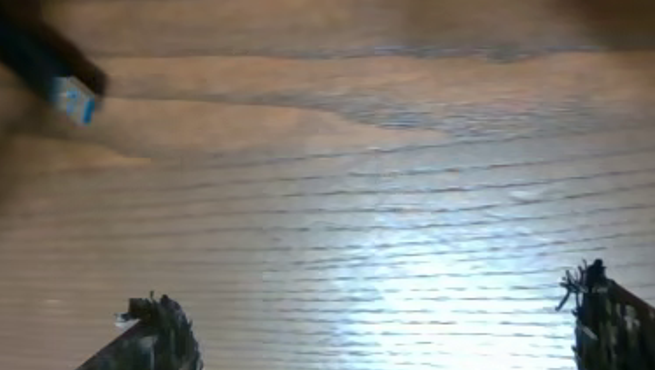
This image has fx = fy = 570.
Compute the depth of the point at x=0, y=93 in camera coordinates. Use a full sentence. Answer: The scene depth at the point at x=0, y=93 is 8.3 inches.
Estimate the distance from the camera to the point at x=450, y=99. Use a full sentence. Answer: The z-distance from the camera to the point at x=450, y=99 is 6.1 inches.
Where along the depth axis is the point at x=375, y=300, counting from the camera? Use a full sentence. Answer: The z-distance from the camera to the point at x=375, y=300 is 7.2 inches.
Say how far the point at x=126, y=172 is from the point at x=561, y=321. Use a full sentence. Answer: The segment joining the point at x=126, y=172 and the point at x=561, y=321 has a length of 5.9 inches.
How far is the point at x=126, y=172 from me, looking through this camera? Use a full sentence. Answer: The image puts the point at x=126, y=172 at a depth of 8.0 inches.
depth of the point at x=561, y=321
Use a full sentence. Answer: The point at x=561, y=321 lies at roughly 6.4 inches from the camera.
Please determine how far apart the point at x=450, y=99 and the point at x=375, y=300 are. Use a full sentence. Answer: The estimated distance from the point at x=375, y=300 to the point at x=450, y=99 is 2.7 inches.
